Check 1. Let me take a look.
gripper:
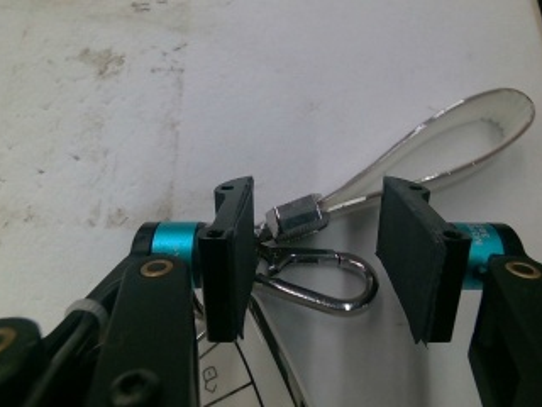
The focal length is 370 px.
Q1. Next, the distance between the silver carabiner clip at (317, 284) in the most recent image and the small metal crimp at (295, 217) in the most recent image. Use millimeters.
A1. 22 mm.

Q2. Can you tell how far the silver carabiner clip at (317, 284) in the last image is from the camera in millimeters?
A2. 118 mm.

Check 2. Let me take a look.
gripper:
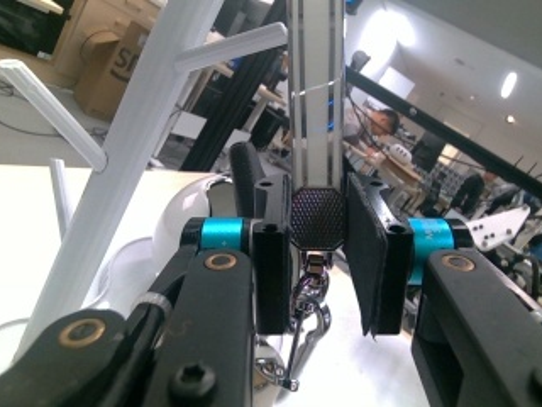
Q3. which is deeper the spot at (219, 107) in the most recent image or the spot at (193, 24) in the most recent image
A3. The spot at (219, 107) in the most recent image.

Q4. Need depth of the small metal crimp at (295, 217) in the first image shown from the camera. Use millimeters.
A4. 119 mm.

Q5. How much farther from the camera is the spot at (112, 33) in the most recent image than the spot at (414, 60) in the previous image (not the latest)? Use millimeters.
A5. 2389 mm.

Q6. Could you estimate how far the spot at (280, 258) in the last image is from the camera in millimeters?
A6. 84 mm.

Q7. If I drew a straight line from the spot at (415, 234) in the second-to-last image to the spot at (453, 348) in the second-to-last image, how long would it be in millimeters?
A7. 52 mm.

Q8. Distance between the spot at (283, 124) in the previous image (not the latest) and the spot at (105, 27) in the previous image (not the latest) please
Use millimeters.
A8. 93 mm.

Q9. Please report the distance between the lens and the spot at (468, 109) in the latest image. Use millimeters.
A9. 4137 mm.

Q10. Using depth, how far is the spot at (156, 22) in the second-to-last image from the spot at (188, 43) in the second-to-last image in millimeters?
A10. 20 mm.

